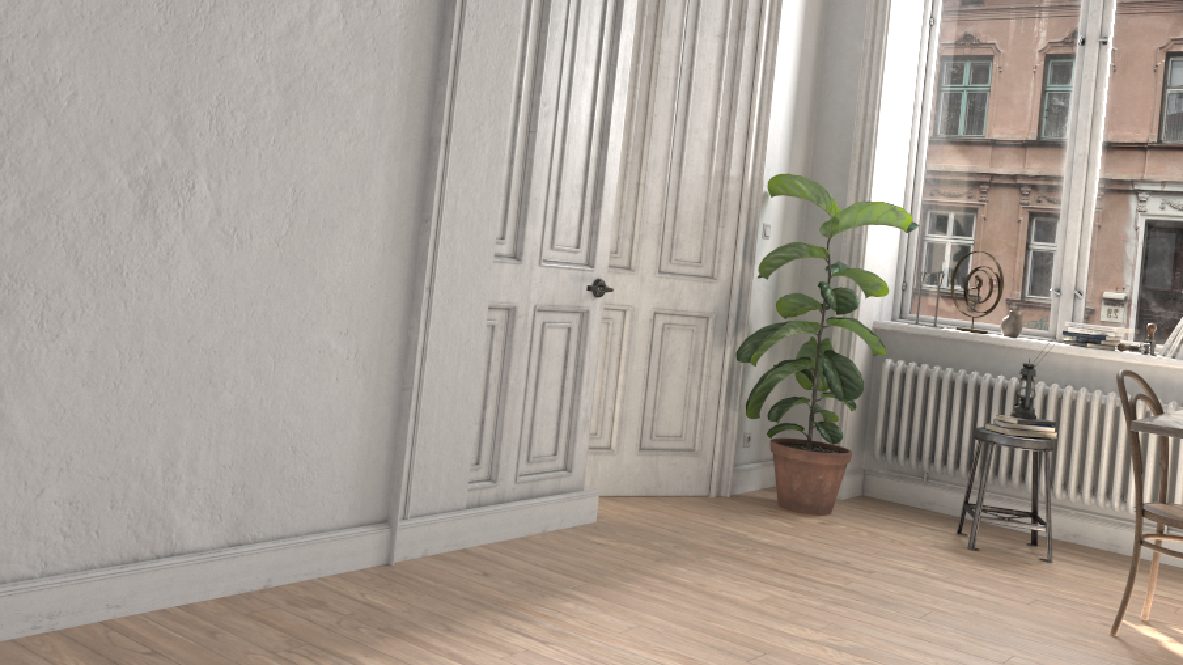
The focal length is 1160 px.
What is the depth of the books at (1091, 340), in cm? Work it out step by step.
Endpoints: (1062, 336), (1120, 342)
Actual size ~ 28.5 cm
Apparent size = sqrt((1120 - 1062)**2 + (342 - 336)**2) = 58 px
Distance from the camera = focal length * actual size / apparent size = 1160 * 28.5 / 58 = 570.0 cm
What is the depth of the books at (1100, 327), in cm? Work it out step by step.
Endpoints: (1063, 328), (1129, 330)
Actual size ~ 32.3 cm
Apparent size = sqrt((1129 - 1063)**2 + (330 - 328)**2) = 66 px
Distance from the camera = focal length * actual size / apparent size = 1160 * 32.3 / 66 = 567.7 cm
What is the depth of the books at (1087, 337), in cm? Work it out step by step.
Endpoints: (1062, 337), (1120, 337)
Actual size ~ 28.7 cm
Apparent size = 1120 - 1062 = 58 px
Distance from the camera = focal length * actual size / apparent size = 1160 * 28.7 / 58 = 574.0 cm
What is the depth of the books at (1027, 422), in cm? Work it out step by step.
Endpoints: (993, 419), (1055, 423)
Actual size ~ 28.7 cm
Apparent size = sqrt((1055 - 993)**2 + (423 - 419)**2) = 62 px
Distance from the camera = focal length * actual size / apparent size = 1160 * 28.7 / 62 = 537.0 cm
